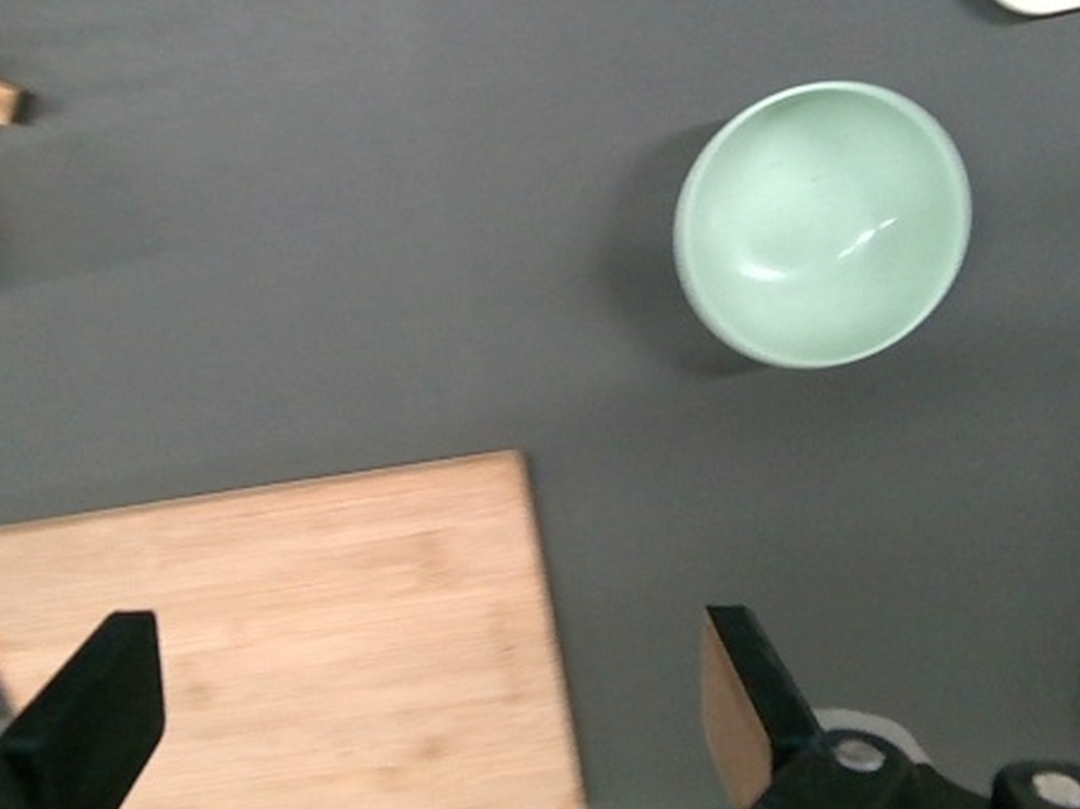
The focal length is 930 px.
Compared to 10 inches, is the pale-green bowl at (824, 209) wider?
No.
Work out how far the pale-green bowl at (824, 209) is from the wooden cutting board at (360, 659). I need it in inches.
Approx. 14.2 inches.
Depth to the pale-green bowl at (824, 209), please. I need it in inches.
Approx. 18.7 inches.
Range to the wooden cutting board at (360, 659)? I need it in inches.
Approx. 21.2 inches.
